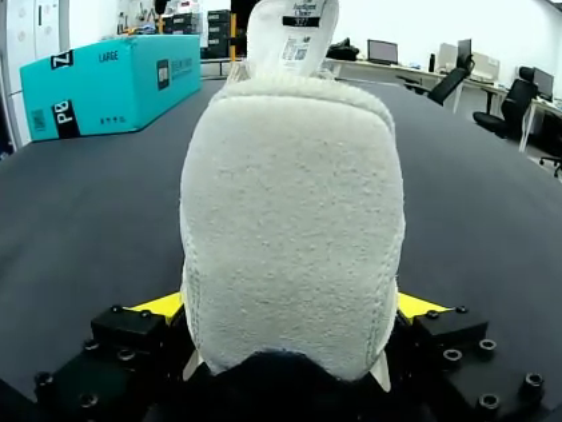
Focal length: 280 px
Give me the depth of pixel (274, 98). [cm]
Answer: approximately 6 cm
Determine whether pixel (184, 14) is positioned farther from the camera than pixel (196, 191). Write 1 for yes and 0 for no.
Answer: 1
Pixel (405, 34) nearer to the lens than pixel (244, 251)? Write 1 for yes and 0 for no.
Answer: 0
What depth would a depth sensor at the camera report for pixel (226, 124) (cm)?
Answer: approximately 6 cm
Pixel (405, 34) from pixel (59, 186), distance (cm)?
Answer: approximately 345 cm
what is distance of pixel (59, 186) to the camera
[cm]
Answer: approximately 25 cm
